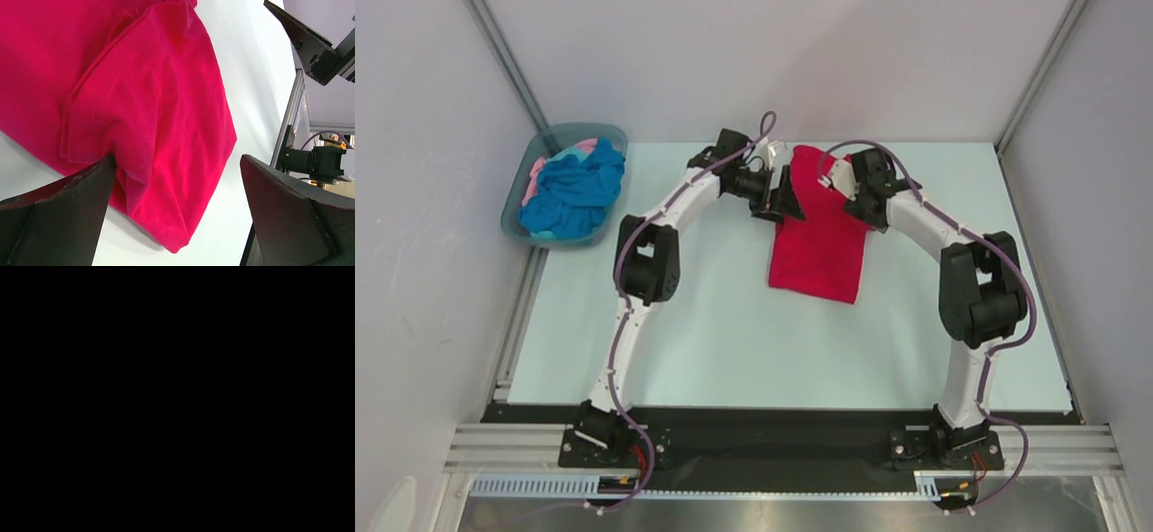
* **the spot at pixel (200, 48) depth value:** 24.3 cm
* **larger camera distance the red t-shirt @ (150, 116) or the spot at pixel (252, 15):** the spot at pixel (252, 15)
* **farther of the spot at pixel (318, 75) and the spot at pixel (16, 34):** the spot at pixel (318, 75)
